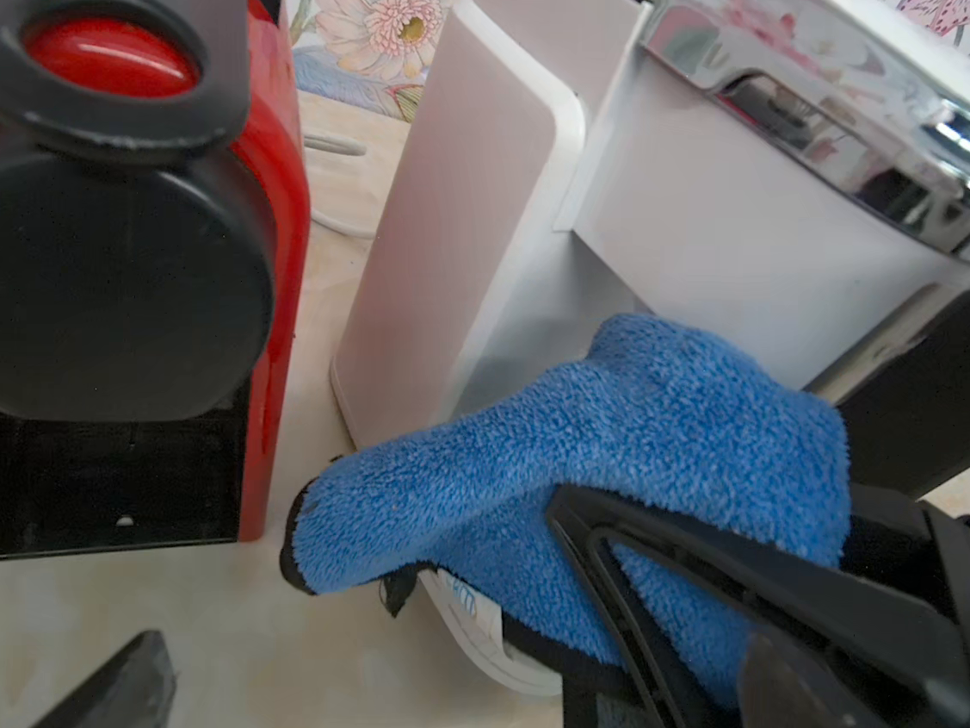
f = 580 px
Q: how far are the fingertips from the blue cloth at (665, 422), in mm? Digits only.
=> 60
